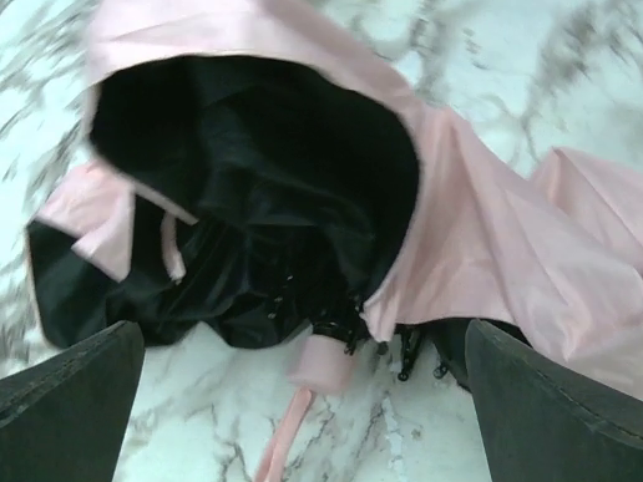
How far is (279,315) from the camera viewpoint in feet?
0.98

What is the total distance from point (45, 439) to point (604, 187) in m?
0.26

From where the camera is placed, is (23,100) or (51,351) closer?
(51,351)

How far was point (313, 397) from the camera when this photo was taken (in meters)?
0.30

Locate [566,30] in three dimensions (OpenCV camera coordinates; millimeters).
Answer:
(185, -159, 410)

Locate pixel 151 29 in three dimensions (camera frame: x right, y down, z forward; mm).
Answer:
(-47, -59, 152)

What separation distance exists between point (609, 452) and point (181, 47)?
0.14 meters

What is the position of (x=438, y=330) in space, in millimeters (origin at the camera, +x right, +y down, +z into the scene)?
(55, 42, 252)

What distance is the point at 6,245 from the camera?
14.44 inches

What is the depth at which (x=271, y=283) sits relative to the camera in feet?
0.89

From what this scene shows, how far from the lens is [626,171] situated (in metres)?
0.27

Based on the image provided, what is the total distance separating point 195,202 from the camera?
0.22 meters

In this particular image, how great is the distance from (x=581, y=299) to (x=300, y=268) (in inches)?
5.29

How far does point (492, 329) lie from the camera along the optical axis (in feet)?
0.43

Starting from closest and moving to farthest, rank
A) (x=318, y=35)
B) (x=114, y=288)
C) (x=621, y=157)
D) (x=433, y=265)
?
1. (x=318, y=35)
2. (x=433, y=265)
3. (x=114, y=288)
4. (x=621, y=157)

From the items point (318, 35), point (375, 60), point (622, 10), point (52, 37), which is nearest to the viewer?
point (318, 35)

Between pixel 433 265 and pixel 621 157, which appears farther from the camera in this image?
pixel 621 157

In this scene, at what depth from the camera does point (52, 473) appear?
9.8 cm

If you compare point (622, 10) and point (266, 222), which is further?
point (622, 10)

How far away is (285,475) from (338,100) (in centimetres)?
20.2

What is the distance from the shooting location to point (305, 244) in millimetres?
277

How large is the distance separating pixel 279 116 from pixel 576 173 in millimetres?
171

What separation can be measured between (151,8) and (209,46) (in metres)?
0.02
